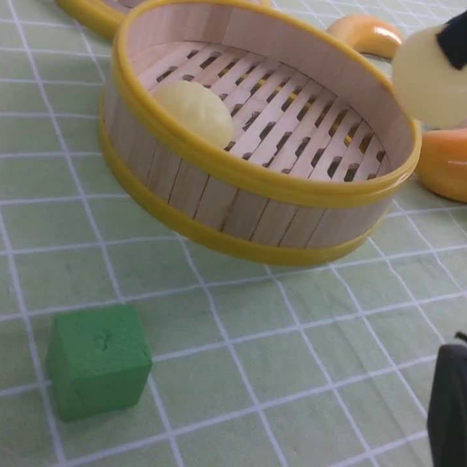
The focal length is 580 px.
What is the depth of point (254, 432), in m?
0.284
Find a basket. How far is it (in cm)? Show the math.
Pixel: (278, 198)
Endpoints: (110, 69), (390, 196)
Apparent span = sqrt((390 - 110)^2 + (196 - 69)^2) = 307 px
Real span: about 18.7 cm
Distance = focal length * real span / apparent span = 580 * 18.7 / 307 = 35.3 cm
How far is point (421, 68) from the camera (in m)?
0.347
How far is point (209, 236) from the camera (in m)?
0.353
